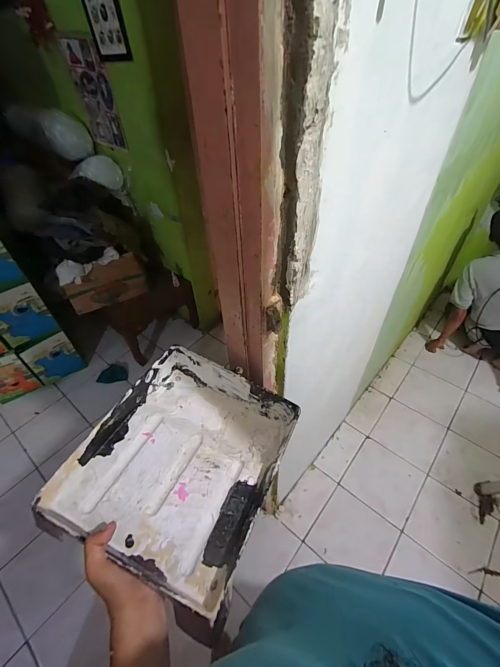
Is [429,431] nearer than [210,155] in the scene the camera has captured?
No

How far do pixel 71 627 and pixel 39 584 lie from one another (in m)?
0.256

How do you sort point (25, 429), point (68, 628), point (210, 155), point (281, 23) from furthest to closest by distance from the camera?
point (25, 429), point (68, 628), point (210, 155), point (281, 23)

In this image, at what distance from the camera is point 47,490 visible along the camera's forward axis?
0.451m

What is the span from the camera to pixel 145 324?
206.6 centimetres

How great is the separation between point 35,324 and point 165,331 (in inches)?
30.72

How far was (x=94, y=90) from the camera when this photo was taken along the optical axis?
156.0 cm

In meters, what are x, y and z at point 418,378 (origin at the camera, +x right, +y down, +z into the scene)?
(0.994, 0.268, 1.821)

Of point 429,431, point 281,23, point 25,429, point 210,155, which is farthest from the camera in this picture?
point 25,429

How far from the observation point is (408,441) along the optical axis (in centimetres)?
159.7

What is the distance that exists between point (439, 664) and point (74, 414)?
219.1 centimetres

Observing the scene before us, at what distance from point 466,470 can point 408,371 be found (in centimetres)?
57.7

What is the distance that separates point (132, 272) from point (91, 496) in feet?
5.029

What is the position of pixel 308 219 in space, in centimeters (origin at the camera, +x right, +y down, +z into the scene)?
(8.2, -15.9, 43.2)

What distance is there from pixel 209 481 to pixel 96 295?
1.572 metres

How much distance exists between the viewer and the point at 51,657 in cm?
124.3

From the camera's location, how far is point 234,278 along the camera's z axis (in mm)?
488

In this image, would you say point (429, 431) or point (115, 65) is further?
point (429, 431)

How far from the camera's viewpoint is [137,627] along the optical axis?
0.368m

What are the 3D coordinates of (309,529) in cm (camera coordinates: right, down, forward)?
(26.6, 86.9, 137.3)

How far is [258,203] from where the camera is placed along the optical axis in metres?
0.374

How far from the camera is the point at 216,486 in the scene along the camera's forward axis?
1.662 ft

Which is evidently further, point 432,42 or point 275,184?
point 432,42
